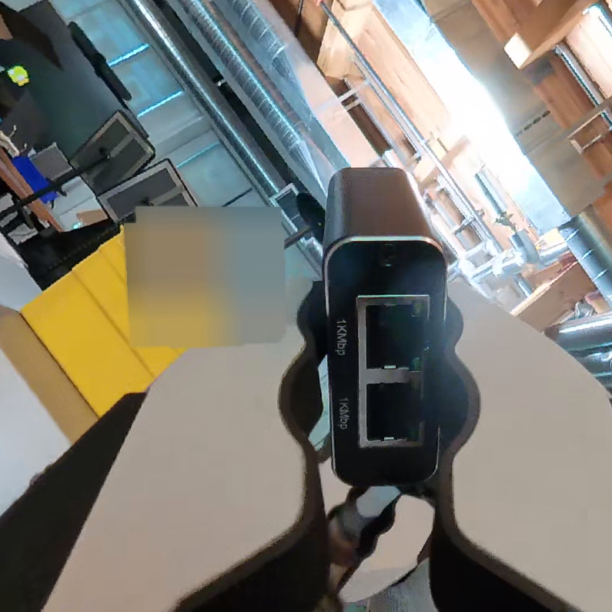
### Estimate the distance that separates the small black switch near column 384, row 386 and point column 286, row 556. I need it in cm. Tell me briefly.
Roughly 4.9cm.

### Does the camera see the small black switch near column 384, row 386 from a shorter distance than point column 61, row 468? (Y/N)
N

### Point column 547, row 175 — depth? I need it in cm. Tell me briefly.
Its depth is about 284.2cm.

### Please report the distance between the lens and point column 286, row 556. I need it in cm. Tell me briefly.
About 7.0cm from the camera.

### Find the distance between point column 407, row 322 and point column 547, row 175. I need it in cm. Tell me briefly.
Estimated: 303.7cm.

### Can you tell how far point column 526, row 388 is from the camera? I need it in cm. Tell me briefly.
Around 9.0cm.

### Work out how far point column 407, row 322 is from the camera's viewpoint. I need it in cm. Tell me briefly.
Close to 10.9cm.

